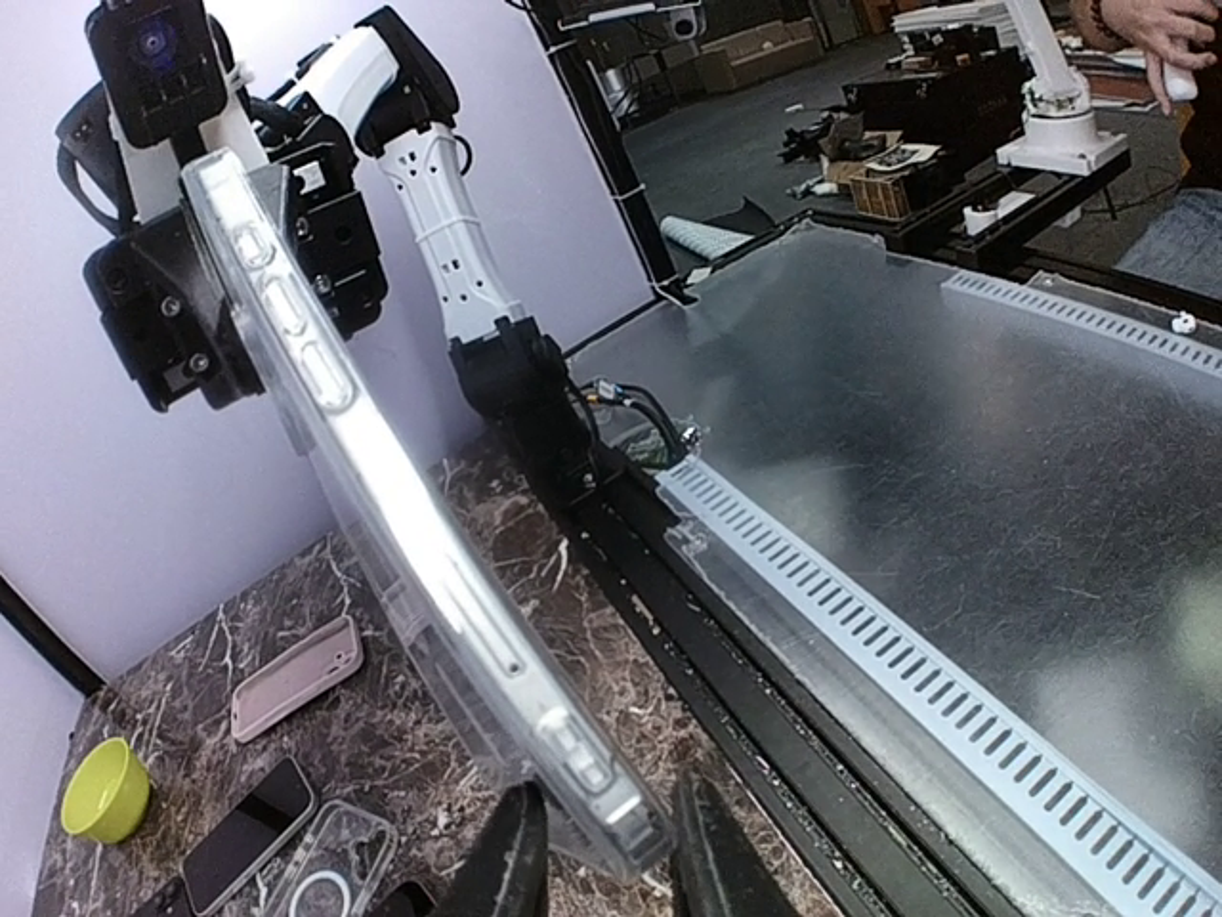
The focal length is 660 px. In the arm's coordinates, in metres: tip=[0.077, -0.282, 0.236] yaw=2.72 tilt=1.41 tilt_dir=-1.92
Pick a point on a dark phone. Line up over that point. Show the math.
Dark phone: at (281, 803)
Going straight down, the gripper lands at: (611, 807)
Gap right in the picture ≈ -0.356 m
Gap up in the picture ≈ 0.148 m
Picture right, in the arm's axes = (cos(yaw), sin(yaw)) = (cos(2.72), sin(2.72)) = (-0.912, 0.409)
Picture up, in the arm's axes = (-sin(yaw), cos(yaw)) = (-0.409, -0.912)
Move = gap right * picture right + gap up * picture up = -0.356 * (-0.912, 0.409) + 0.148 * (-0.409, -0.912) = (0.264, -0.281) m
Goal = tip + move = (0.077, -0.282) + (0.264, -0.281) = (0.341, -0.563) m
Length of the move = sqrt(0.264^2 + (-0.281)^2) = 0.386 m
Lined up already (within 0.02 m)? 0.386 >= 0.02, so no
